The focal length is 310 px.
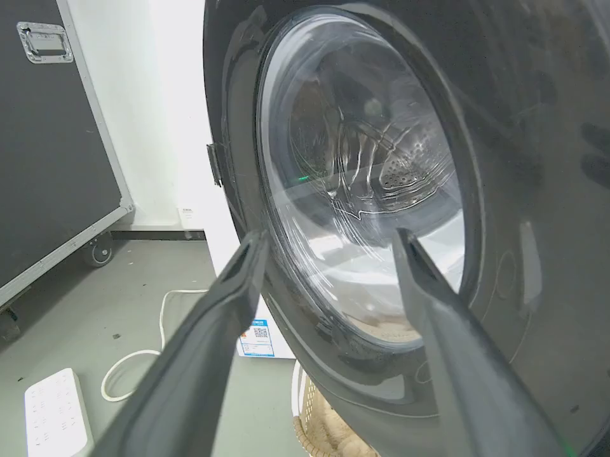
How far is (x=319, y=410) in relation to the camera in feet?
1.647

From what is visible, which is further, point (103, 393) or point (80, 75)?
point (80, 75)

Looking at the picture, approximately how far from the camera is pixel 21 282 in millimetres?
869

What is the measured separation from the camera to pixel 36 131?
90.2cm

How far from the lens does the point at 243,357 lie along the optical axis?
0.741m

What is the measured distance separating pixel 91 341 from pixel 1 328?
23.7 centimetres

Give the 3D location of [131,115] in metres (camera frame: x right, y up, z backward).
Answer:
(-0.587, 0.385, -1.096)

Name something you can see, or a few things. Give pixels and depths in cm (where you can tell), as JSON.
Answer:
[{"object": "window", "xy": [366, 171]}, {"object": "black wheeled case", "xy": [10, 159], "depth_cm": 84.3}]

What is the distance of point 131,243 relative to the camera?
1.339m

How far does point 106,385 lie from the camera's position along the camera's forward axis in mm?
731

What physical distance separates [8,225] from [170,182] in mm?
470

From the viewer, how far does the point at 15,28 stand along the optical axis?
82.3cm

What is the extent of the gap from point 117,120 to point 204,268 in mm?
594

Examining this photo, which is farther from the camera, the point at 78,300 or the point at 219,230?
the point at 78,300

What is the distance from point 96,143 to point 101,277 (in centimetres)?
45.7

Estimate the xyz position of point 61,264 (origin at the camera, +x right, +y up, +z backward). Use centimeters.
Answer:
(-91.6, -13.8, -124.8)

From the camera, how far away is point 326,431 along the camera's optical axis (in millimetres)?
480

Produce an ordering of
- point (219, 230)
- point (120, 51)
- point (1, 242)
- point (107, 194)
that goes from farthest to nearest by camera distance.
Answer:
point (107, 194) → point (120, 51) → point (1, 242) → point (219, 230)
